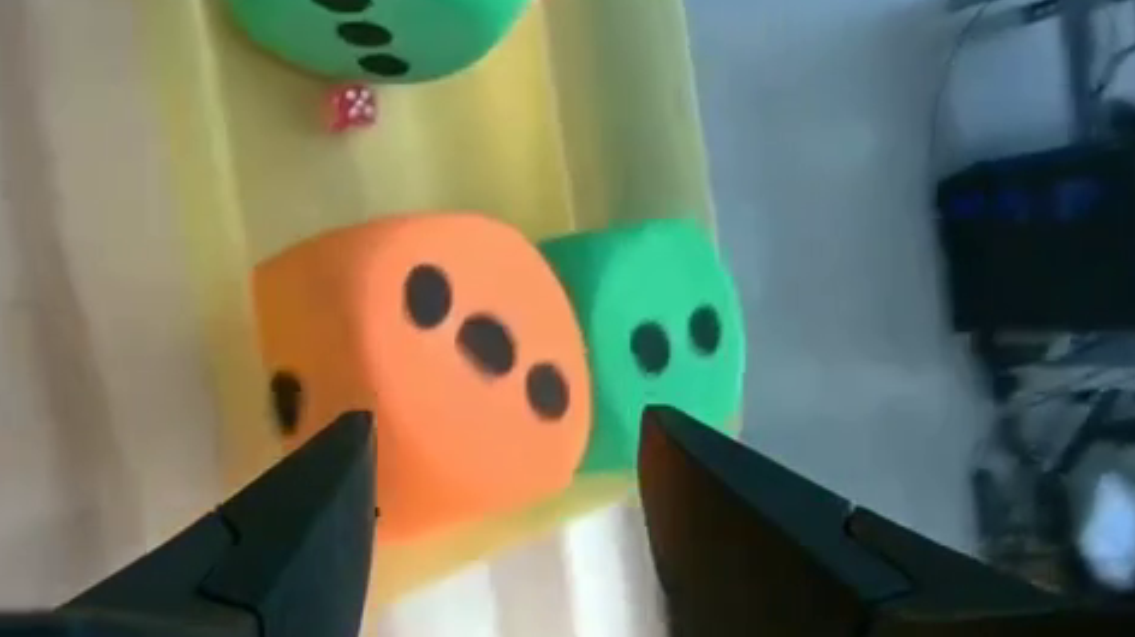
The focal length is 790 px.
Prompt: Which sits closer to the camera, the orange die located at (414, 311) or the yellow bin, in this frame?
Response: orange die

Prompt: For a 200 millimeters opening, is the orange die located at (414, 311) narrow enough? True or false?
Response: true

Prompt: The tiny red die located at (349, 106) is how far from the camera? In millimeters, please. Roughly is fine. Number only.
Response: 277

